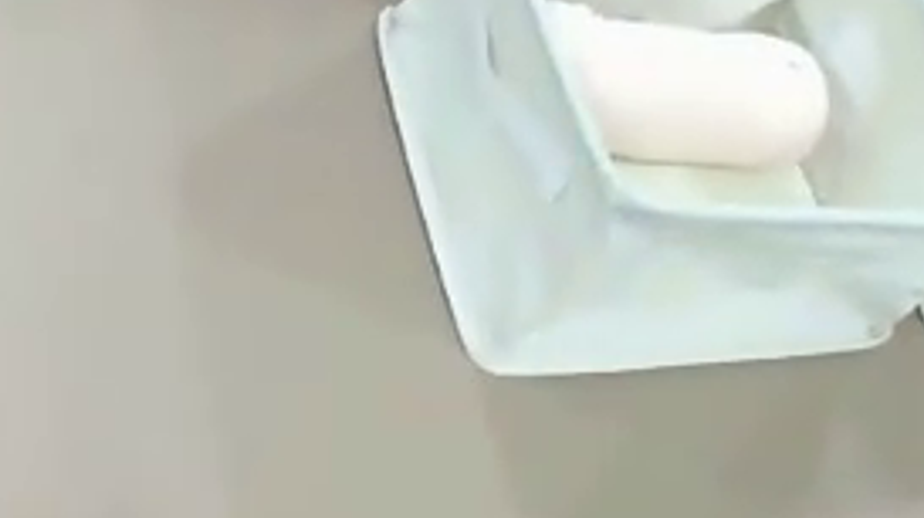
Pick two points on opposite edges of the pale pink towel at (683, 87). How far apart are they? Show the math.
True size ≈ 7.5 cm
Opposite edges: (671, 165), (693, 28)
Size in pixels = √((693 − 671)² + (165 − 28)²) = 139 px
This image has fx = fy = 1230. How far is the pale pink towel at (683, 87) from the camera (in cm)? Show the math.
Distance = focal length × true size / size in pixels = 1230 × 7.5 / 139 = 66.4 cm
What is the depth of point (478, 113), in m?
0.553
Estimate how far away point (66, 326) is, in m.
0.472
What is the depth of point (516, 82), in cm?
52.7
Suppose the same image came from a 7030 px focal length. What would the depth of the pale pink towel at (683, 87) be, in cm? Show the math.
Distance = focal length × true size / size in pixels = 7030 × 7.5 / 139 = 379.3 cm
